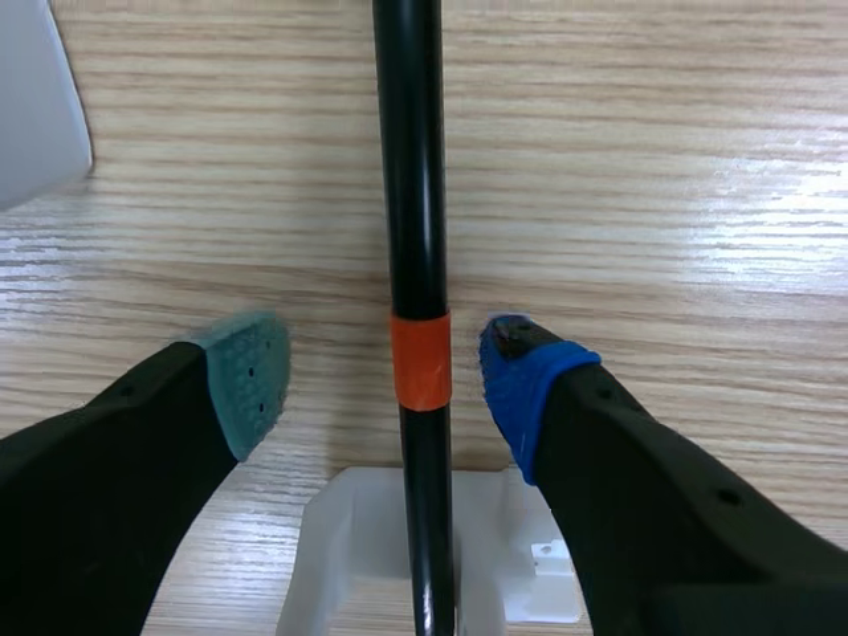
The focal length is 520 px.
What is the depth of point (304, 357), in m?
0.147
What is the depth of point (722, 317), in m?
0.138
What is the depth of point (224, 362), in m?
0.115
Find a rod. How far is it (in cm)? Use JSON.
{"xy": [407, 25], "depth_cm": 9.3}
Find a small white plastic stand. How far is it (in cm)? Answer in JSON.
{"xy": [510, 553], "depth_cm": 15.0}
